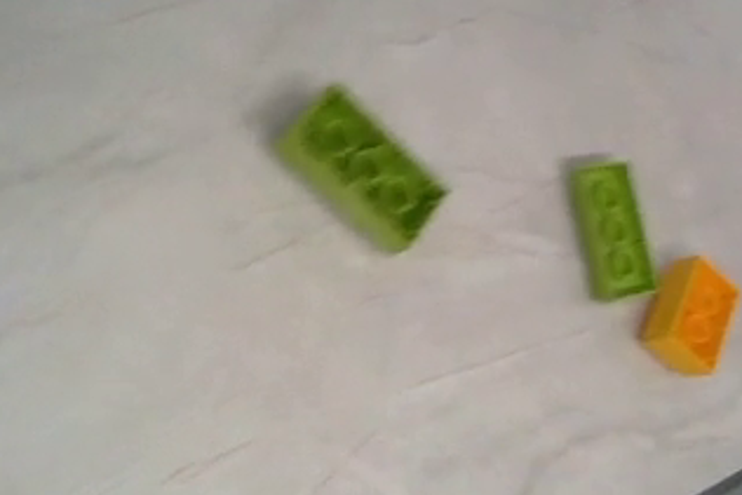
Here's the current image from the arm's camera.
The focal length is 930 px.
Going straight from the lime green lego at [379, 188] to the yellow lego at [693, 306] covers 6.7 inches.
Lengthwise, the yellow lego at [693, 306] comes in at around 2.2 inches.
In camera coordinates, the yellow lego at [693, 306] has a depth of 17.1 inches.
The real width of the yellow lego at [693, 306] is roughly 1.5 inches.
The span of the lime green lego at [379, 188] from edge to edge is 1.4 inches.
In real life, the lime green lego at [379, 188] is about 2.5 inches long.
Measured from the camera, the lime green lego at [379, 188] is 14.0 inches away.
